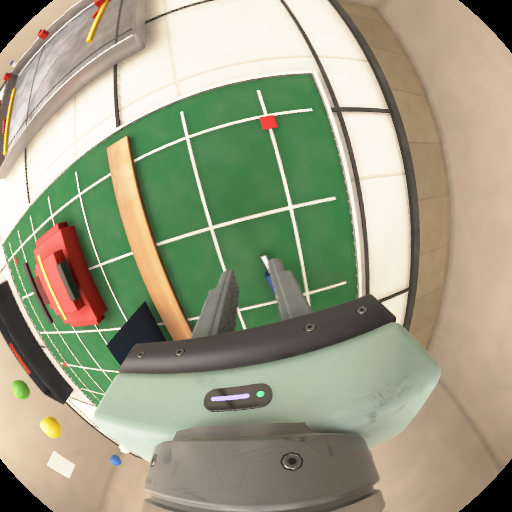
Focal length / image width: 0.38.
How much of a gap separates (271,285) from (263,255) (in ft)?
0.128

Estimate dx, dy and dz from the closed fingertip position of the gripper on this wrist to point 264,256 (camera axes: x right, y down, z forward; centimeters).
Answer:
(1.3, -1.8, 5.3)

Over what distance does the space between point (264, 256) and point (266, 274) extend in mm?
24

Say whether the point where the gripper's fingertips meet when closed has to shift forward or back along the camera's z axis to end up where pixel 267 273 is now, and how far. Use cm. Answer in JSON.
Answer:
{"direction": "forward", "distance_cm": 6.3}

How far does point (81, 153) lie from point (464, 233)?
6.548ft

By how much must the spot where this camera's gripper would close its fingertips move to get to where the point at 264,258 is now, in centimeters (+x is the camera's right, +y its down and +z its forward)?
(1.3, -1.6, 5.3)

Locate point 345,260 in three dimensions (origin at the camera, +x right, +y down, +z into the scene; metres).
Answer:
(0.124, 0.006, 0.254)

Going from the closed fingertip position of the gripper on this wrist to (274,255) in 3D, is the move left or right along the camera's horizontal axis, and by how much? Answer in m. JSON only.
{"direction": "right", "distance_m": 0.026}

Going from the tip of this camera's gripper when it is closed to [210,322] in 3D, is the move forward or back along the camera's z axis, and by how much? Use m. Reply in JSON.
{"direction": "back", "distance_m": 0.083}

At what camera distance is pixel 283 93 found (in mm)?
188

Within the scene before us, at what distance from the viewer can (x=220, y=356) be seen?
6.1 cm

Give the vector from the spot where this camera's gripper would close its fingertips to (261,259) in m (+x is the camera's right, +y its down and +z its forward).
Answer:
(0.009, -0.015, 0.055)

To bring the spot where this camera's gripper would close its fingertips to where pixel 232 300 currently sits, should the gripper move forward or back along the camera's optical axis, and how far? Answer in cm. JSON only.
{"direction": "back", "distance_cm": 3.7}

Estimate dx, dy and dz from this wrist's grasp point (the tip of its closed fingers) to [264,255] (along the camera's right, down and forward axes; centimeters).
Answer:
(1.3, -2.0, 5.3)

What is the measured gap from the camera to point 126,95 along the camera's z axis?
0.583 ft

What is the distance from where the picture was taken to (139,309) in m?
0.244

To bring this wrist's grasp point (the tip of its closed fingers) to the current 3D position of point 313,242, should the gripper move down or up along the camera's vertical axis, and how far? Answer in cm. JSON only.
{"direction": "up", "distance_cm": 3.6}

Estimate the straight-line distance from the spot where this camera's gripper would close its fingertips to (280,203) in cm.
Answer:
10.0

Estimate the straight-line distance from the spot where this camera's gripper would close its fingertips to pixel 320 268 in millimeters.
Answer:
115

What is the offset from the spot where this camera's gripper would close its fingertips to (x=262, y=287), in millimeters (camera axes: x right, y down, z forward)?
(11, 24, 78)
